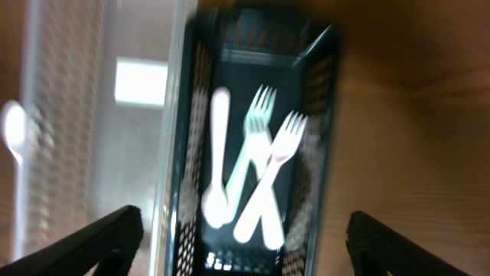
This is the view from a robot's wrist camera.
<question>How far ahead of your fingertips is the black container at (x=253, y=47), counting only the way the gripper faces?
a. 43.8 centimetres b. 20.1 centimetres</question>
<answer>b. 20.1 centimetres</answer>
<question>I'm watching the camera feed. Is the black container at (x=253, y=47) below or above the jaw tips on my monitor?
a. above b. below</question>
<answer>a. above</answer>
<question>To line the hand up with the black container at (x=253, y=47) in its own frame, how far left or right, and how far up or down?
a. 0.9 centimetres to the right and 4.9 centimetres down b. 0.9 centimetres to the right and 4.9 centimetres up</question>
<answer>b. 0.9 centimetres to the right and 4.9 centimetres up</answer>
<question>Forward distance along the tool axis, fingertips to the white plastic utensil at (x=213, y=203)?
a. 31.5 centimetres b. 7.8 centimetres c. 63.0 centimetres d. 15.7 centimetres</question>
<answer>d. 15.7 centimetres</answer>
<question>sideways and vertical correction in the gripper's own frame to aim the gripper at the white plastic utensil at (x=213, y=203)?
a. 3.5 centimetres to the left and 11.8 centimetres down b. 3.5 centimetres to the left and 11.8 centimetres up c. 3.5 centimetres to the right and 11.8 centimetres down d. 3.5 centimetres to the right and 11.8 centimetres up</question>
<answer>a. 3.5 centimetres to the left and 11.8 centimetres down</answer>
